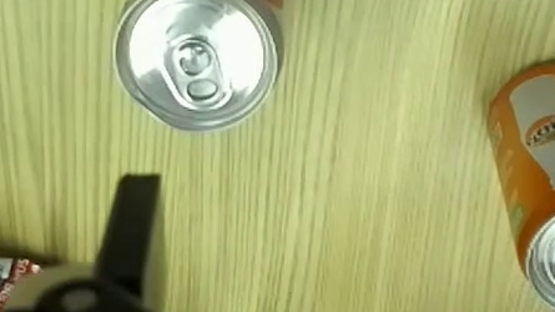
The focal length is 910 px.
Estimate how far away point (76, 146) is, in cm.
44.6
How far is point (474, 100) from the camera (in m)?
0.408
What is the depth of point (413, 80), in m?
0.407
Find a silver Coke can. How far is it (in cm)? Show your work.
Position in the image: (198, 45)
Edges: (127, 2), (281, 20)
Span in the image = sqrt((281 - 127)^2 + (20 - 2)^2) = 155 px
True span ≈ 4.9 cm
Depth = focal length * true span / span in the image = 910 * 4.9 / 155 = 28.8 cm
